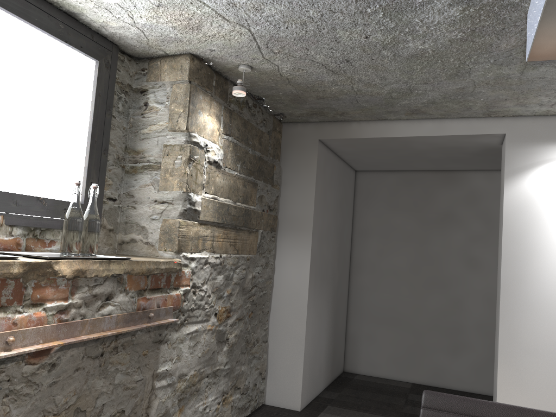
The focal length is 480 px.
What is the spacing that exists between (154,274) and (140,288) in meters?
0.11

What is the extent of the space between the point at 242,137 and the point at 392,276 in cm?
238

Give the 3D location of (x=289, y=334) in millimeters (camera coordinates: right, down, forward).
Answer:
(87, 940, 3585)

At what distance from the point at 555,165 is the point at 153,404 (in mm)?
2759

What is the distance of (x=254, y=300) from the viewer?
10.9 feet

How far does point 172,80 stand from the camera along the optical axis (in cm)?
254

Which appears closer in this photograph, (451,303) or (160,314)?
(160,314)

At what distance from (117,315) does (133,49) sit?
1.39 metres

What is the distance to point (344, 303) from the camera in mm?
4690

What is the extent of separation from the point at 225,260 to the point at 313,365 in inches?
54.6

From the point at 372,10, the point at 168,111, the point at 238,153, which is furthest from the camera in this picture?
the point at 238,153

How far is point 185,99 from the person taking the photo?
97.7 inches

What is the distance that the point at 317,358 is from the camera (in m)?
3.88

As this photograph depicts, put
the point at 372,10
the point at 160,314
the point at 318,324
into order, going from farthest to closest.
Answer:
1. the point at 318,324
2. the point at 160,314
3. the point at 372,10

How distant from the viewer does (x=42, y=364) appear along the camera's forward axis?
5.40ft

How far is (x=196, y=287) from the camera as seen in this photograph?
260cm

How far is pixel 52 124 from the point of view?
2150 mm

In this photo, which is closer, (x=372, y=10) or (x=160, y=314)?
(x=372, y=10)

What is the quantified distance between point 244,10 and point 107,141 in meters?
0.97

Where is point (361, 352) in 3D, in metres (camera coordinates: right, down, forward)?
(0.82, 1.41, 4.72)

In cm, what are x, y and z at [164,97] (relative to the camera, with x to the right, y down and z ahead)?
(-60, -59, 254)

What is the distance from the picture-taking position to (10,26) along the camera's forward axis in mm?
1935

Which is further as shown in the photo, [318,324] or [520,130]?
[318,324]
